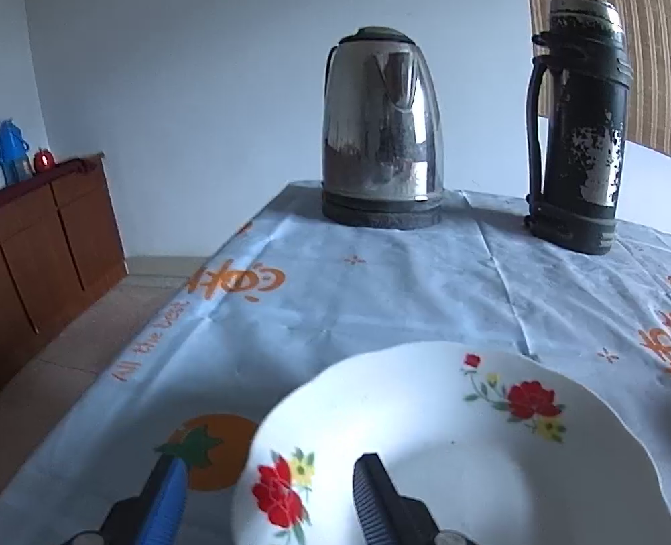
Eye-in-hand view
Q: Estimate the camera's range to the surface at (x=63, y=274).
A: That's 1.755 m.
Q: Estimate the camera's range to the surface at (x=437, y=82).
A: That's 1.568 m.
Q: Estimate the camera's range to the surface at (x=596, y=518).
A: That's 0.125 m.
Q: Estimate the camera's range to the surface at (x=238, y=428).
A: That's 0.203 m.
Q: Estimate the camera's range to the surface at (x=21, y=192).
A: That's 1.461 m.
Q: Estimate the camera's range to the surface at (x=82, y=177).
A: That's 1.837 m.
